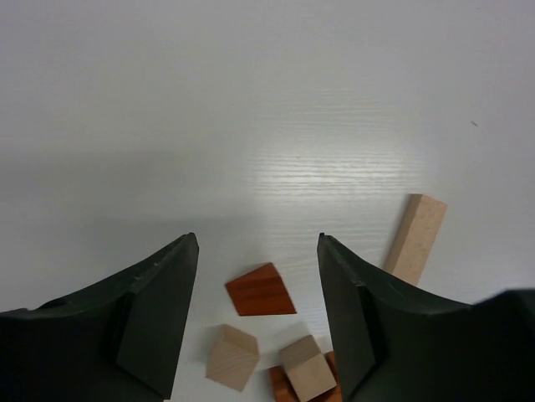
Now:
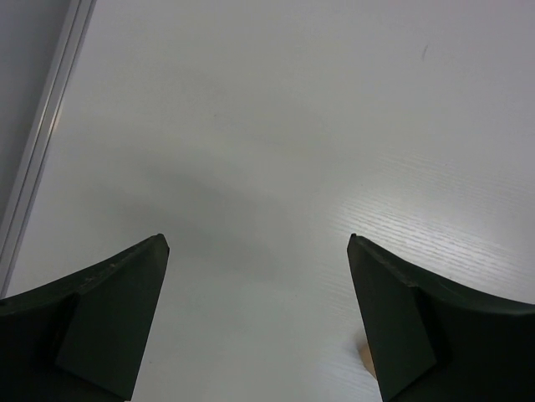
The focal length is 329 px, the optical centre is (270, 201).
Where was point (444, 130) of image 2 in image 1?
[215, 63]
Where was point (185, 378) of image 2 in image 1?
out of view
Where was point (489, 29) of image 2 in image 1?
out of view
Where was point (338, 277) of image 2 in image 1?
hidden
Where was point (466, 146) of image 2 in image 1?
[247, 76]
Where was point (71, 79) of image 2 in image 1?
out of view
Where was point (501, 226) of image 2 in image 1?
[315, 157]
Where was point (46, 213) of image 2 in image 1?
out of view
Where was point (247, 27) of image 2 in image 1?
out of view
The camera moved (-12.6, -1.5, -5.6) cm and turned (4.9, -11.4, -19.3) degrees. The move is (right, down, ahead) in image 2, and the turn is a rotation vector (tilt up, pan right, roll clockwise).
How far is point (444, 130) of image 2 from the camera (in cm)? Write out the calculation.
In image 1: (215, 63)
Lens distortion: small
With the camera's turn undone = (215, 63) rotated by (-4.9, 11.4, 19.3) degrees = (323, 95)
Shift in x = 323 - 444 = -121 px
Pixels from centre = 323 - 270 = 53 px
Depth = (focal length × move right - pixels from centre × move ahead) / shift = (329 × (-12.6) - 53 × (-5.6)) / (-121) = (-4145.4 - (-296.8)) / (-121) = -3848.6 / (-121) = 31.8 cm
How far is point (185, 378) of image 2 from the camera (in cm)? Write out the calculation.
In image 1: out of view, so can't triangulate
Depth ≈ 32.6 cm
